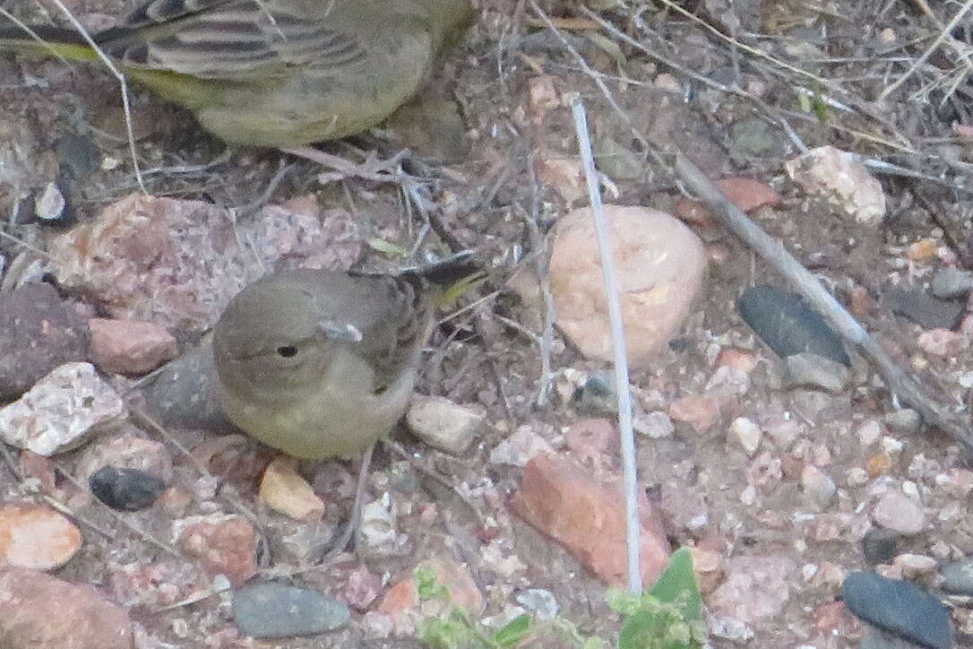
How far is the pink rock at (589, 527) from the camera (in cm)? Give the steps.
Edges: (525, 465), (659, 571)
Physical size ~ 32.5 cm
Apparent size = sqrt((659 - 525)**2 + (571 - 465)**2) = 171 px
Focal length ~ 1960 px
Distance = focal length * physical size / apparent size = 1960 * 32.5 / 171 = 372.5 cm
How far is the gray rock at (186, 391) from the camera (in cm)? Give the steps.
Edges: (204, 338), (233, 433)
Physical size ~ 20.2 cm
Apparent size = sqrt((233 - 204)**2 + (433 - 338)**2) = 99 px
Distance = focal length * physical size / apparent size = 1960 * 20.2 / 99 = 399.9 cm
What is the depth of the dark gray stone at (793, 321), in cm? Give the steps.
Edges: (761, 284), (842, 365)
Physical size ~ 24.2 cm
Apparent size = sqrt((842 - 761)**2 + (365 - 284)**2) = 115 px
Distance = focal length * physical size / apparent size = 1960 * 24.2 / 115 = 412.5 cm
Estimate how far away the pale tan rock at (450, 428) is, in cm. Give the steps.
Edges: (406, 412), (479, 437)
Physical size ~ 15.6 cm
Apparent size = sqrt((479 - 406)**2 + (437 - 412)**2) = 77 px
Distance = focal length * physical size / apparent size = 1960 * 15.6 / 77 = 397.1 cm
